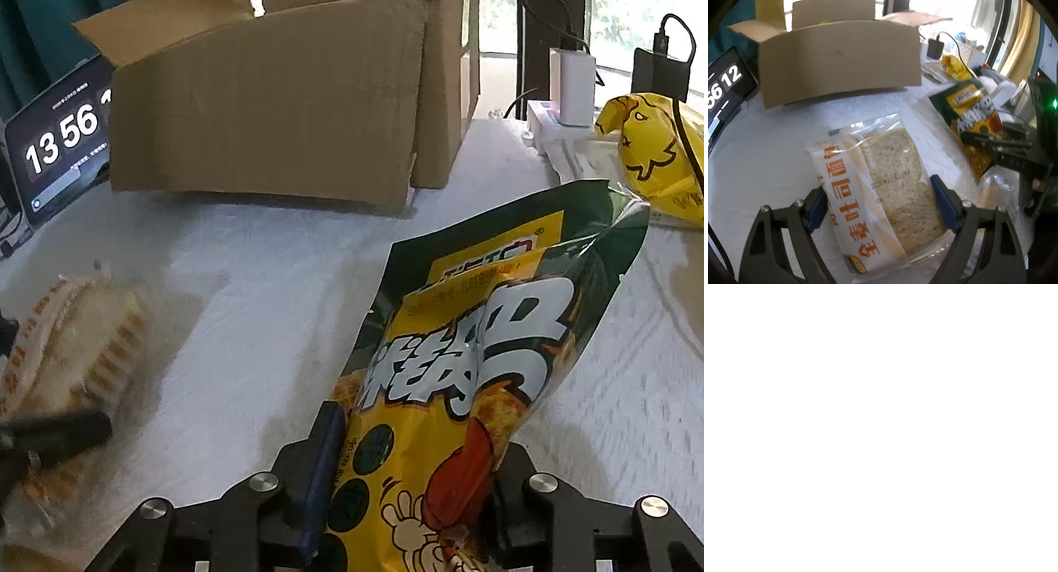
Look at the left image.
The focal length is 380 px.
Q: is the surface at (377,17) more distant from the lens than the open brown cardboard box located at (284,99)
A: no
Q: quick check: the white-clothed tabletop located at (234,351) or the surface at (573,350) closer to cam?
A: the surface at (573,350)
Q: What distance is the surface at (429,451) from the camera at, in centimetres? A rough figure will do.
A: 8cm
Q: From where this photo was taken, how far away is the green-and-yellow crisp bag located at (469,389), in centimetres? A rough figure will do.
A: 8cm
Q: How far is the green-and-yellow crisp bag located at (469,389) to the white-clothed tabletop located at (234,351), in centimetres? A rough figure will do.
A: 13cm
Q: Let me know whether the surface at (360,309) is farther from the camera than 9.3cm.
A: yes
